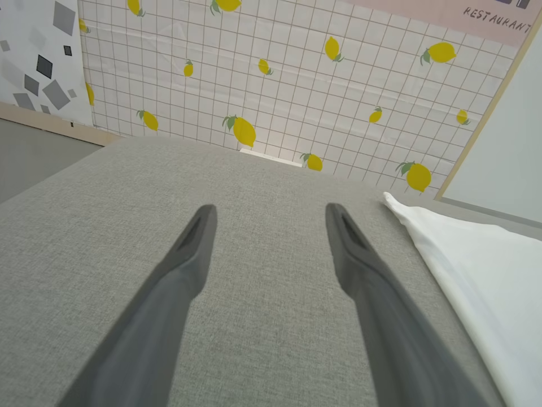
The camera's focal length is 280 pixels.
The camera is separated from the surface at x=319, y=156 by 37 in.
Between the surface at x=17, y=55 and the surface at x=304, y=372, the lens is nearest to the surface at x=304, y=372.
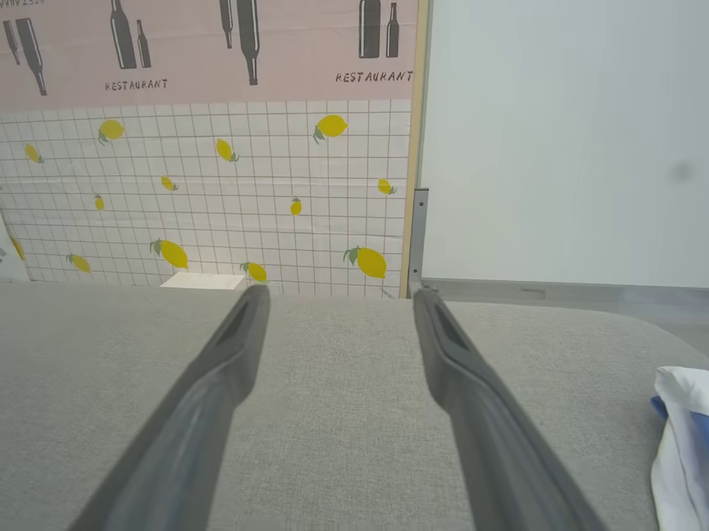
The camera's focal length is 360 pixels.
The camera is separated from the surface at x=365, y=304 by 19 in.
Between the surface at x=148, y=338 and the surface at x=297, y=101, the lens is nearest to the surface at x=148, y=338.
